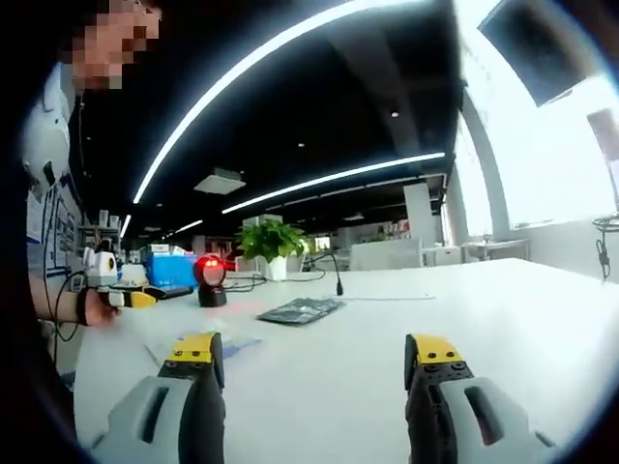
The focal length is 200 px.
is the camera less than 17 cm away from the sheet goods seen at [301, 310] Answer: No.
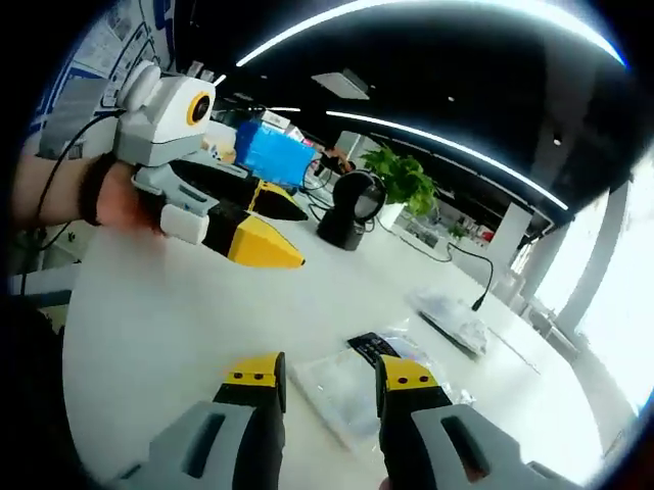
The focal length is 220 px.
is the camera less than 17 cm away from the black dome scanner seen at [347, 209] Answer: No.
